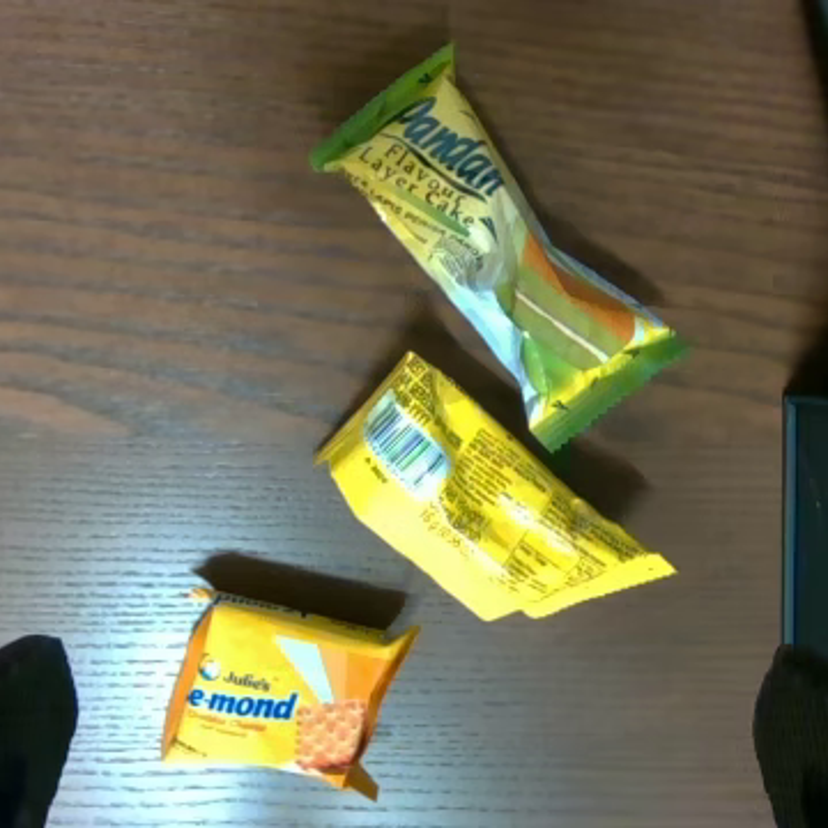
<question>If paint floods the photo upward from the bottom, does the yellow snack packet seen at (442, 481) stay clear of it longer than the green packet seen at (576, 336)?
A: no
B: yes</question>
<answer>A: no</answer>
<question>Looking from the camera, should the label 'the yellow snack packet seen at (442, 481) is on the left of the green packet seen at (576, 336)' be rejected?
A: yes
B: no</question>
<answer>B: no</answer>
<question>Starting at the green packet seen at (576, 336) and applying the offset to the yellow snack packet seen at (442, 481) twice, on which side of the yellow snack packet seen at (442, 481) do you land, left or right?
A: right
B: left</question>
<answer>B: left</answer>
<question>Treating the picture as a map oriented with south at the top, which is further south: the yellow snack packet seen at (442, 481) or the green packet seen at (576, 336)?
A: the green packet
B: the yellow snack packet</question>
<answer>A: the green packet</answer>
